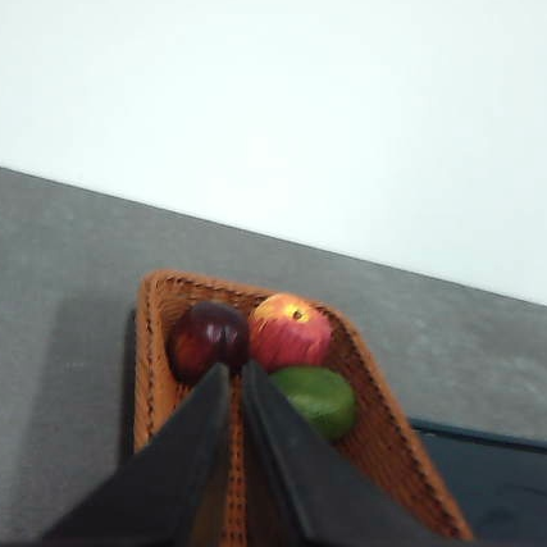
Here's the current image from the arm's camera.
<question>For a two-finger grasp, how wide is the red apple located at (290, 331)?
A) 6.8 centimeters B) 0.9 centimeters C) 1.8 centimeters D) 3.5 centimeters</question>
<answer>A) 6.8 centimeters</answer>
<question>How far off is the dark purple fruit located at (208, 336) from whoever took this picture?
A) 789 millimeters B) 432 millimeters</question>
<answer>B) 432 millimeters</answer>
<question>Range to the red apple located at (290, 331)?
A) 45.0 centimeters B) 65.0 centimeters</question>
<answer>A) 45.0 centimeters</answer>
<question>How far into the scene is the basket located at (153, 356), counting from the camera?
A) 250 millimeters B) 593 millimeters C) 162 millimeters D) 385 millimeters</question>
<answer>D) 385 millimeters</answer>
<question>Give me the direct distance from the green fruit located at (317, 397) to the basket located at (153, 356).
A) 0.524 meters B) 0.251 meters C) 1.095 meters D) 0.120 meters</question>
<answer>D) 0.120 meters</answer>
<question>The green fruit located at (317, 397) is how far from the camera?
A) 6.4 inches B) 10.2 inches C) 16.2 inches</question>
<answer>C) 16.2 inches</answer>
